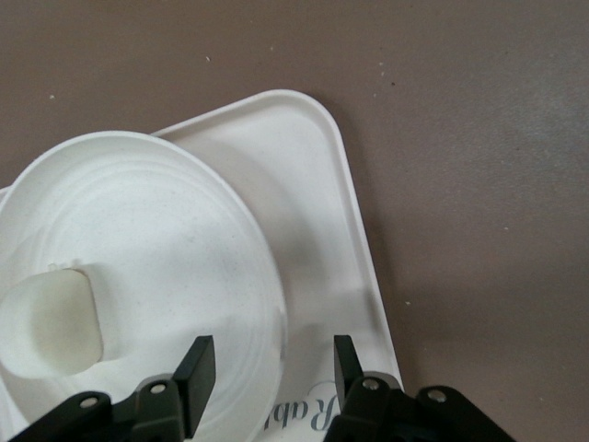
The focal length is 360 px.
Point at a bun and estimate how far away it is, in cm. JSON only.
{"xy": [51, 318], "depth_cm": 19.6}
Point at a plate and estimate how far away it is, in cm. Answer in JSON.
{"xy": [137, 239], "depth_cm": 21.1}
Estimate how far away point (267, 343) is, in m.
0.193
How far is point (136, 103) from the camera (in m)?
0.215
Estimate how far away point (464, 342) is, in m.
0.177
